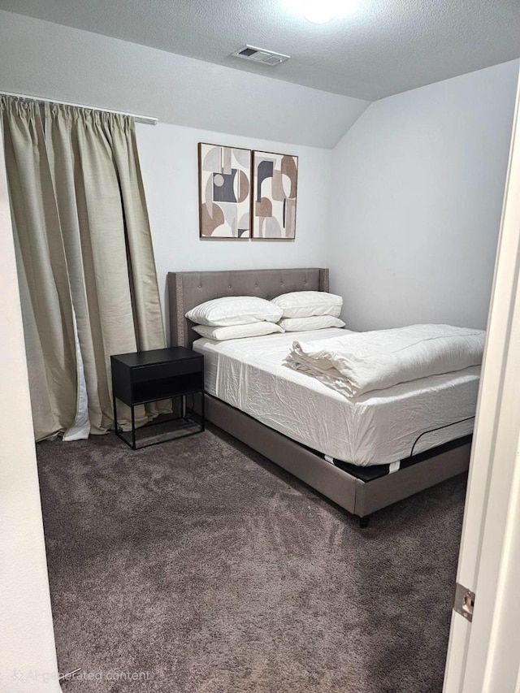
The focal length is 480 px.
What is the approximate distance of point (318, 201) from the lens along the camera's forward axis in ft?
14.7

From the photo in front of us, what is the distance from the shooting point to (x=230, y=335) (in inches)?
139

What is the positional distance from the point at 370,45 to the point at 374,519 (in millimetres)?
2700

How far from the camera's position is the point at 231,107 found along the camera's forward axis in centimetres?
360

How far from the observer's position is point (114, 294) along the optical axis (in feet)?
11.0

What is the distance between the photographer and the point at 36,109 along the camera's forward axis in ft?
9.75

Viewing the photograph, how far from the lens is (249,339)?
3584 millimetres

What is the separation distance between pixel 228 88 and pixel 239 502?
282 centimetres

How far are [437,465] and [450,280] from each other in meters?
1.63

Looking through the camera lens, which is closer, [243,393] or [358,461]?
[358,461]

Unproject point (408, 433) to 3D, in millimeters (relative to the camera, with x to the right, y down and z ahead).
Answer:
(747, 438, 2420)

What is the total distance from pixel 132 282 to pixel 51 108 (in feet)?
3.93

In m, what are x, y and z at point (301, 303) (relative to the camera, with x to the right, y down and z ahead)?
(0.35, -0.36, 4.03)

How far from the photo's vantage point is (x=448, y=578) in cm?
203

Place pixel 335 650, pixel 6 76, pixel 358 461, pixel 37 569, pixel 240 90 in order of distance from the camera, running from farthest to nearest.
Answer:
pixel 240 90, pixel 6 76, pixel 358 461, pixel 335 650, pixel 37 569

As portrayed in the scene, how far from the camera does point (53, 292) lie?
316 cm

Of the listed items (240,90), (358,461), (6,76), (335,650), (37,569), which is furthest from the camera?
(240,90)

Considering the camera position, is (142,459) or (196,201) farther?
(196,201)

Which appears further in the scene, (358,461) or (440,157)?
(440,157)

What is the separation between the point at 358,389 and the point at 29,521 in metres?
1.58

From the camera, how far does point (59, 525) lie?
2373mm

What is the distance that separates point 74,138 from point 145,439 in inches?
81.3

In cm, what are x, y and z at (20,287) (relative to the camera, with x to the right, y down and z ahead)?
(-153, -38, 307)
